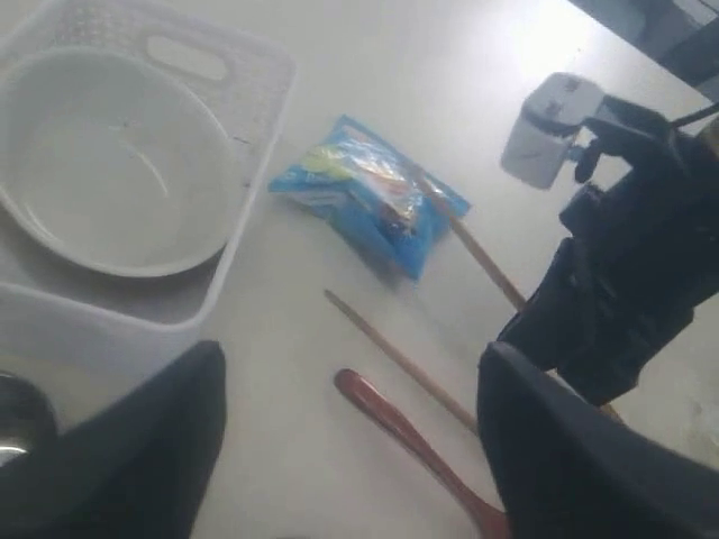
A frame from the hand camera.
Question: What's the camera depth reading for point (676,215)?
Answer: roughly 0.256 m

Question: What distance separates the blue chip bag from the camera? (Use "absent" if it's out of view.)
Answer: roughly 0.367 m

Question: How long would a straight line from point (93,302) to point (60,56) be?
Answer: roughly 0.130 m

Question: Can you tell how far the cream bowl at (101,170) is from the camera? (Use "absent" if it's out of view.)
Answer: roughly 0.312 m

